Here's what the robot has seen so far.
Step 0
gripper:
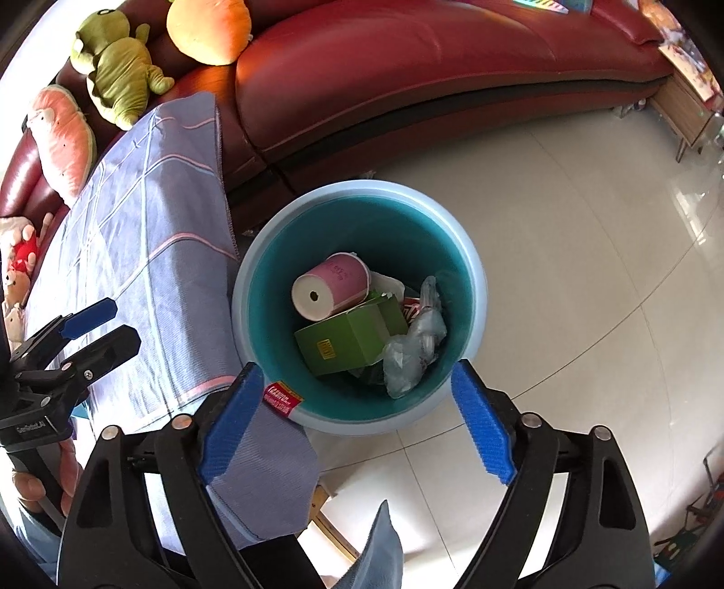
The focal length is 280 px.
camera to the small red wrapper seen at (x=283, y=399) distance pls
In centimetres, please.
The depth is 22.3 centimetres.
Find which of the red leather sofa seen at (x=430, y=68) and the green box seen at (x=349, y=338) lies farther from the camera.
the red leather sofa
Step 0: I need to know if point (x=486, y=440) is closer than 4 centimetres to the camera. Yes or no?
No
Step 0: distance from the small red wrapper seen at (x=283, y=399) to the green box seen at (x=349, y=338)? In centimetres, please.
My estimate is 9.3 centimetres.
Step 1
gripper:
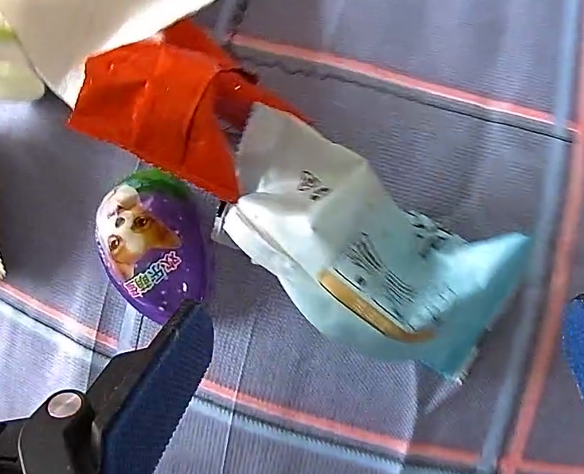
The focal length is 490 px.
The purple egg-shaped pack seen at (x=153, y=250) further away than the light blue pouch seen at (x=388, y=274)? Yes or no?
Yes
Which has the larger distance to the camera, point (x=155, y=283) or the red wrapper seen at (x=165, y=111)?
Point (x=155, y=283) is more distant.
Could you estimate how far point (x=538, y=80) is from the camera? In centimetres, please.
Depth: 19.1 centimetres.
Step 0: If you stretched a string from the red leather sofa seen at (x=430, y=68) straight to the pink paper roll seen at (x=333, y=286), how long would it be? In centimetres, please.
Roughly 44.3 centimetres.
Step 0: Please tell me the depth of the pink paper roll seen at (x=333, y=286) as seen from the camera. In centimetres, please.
The pink paper roll seen at (x=333, y=286) sits about 29.6 centimetres away.
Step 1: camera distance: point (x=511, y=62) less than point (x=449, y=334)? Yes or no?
No
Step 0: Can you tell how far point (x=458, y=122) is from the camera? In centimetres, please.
It's about 53.8 centimetres away.
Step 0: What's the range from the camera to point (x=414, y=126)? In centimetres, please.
52.4 centimetres, roughly.
